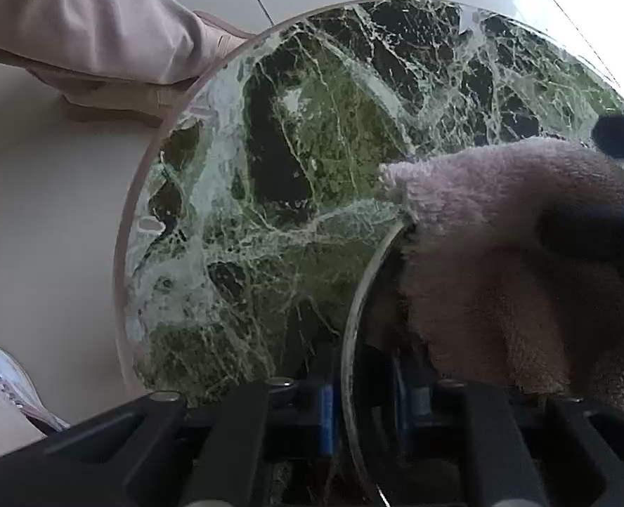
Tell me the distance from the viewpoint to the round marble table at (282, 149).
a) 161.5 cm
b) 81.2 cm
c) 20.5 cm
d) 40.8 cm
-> c)
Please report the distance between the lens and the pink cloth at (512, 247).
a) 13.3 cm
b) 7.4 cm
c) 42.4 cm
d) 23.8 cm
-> a)
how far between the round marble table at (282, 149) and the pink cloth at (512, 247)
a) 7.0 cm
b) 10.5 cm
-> b)
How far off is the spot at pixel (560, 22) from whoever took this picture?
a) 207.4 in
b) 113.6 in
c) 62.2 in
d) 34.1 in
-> d)
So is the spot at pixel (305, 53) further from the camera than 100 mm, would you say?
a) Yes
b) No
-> a)
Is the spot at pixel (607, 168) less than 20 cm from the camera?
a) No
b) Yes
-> b)
